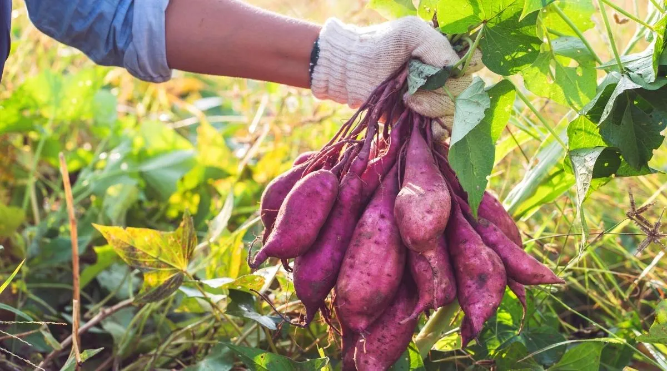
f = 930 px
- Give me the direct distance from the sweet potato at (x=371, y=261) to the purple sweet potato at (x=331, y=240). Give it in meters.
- roughly 0.06 m
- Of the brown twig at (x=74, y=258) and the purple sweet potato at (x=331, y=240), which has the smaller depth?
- the purple sweet potato
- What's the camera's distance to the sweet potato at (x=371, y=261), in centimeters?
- roughly 89 cm
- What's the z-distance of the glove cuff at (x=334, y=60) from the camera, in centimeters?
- roughly 110 cm
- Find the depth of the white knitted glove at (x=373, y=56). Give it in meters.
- roughly 1.07 m
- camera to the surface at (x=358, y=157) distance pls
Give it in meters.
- roughly 0.97 m
